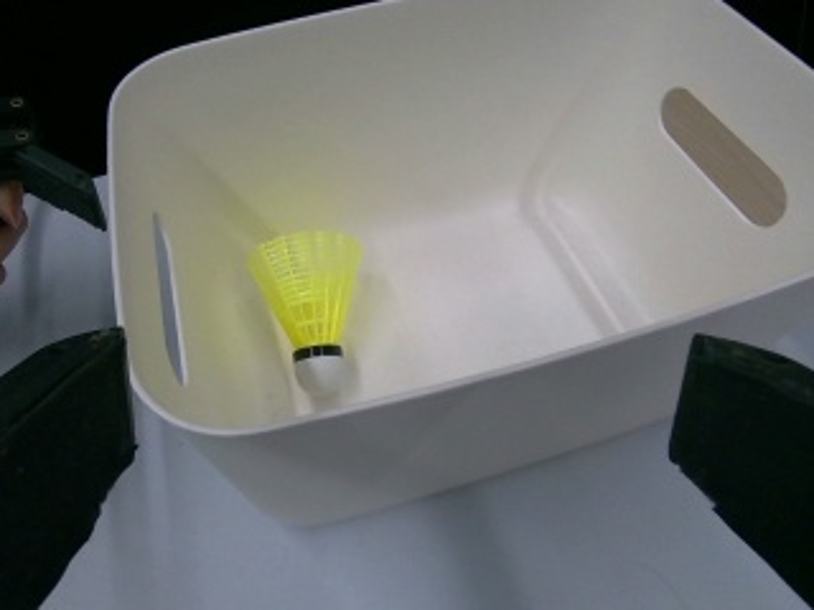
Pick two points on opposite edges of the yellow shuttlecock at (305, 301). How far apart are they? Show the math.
Physical span: about 8.2 cm
Opposite edges: (305, 232), (305, 387)
Span in pixels = 387 - 232 = 155 px
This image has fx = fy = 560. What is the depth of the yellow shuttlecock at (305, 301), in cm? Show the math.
Distance from the camera = focal length * physical span / span in pixels = 560 * 8.2 / 155 = 29.6 cm
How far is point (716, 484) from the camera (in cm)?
8.0
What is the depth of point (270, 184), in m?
0.30
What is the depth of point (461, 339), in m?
0.32
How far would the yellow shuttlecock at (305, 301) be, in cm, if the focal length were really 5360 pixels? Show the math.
Distance from the camera = focal length * physical span / span in pixels = 5360 * 8.2 / 155 = 283.6 cm
